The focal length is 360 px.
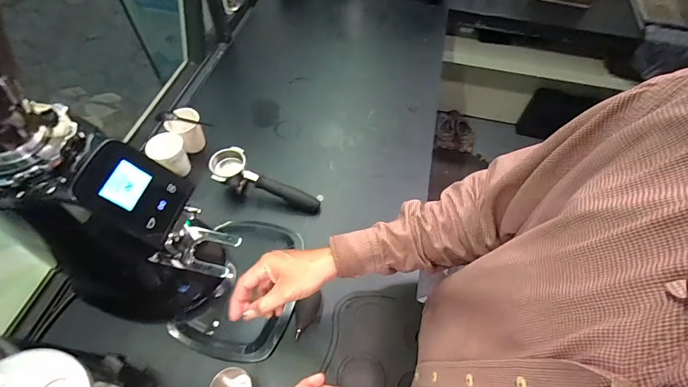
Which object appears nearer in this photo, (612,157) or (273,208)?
(612,157)

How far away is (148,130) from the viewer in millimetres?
794

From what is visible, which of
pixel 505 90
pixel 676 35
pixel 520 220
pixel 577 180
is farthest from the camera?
pixel 505 90

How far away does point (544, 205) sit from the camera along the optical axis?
0.34m

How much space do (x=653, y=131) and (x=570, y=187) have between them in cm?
7.3

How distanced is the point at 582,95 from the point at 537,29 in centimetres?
79.4

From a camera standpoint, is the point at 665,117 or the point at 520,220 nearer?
the point at 665,117

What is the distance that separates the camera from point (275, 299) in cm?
45.2

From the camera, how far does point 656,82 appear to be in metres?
0.26

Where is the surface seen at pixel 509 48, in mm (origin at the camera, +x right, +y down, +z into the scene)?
(671, -587, 1438)

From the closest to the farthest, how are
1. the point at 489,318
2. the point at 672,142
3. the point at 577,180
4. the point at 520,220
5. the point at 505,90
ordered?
the point at 672,142 → the point at 577,180 → the point at 489,318 → the point at 520,220 → the point at 505,90

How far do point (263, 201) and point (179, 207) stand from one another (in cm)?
30.7

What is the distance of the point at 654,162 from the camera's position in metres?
0.23

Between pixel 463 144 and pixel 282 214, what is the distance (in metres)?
1.61

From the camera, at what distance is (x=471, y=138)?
2051mm

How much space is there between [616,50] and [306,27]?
3.640ft

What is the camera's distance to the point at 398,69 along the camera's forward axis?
1.56 m

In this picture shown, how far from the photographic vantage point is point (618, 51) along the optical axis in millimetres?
1275

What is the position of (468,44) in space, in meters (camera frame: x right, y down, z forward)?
(0.496, -0.593, 1.418)

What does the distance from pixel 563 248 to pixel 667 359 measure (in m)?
0.10

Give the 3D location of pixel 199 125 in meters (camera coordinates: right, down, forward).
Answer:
(-0.303, -0.143, 0.748)

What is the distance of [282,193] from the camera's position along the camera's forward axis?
71.3 cm

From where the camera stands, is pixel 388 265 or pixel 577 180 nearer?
pixel 577 180
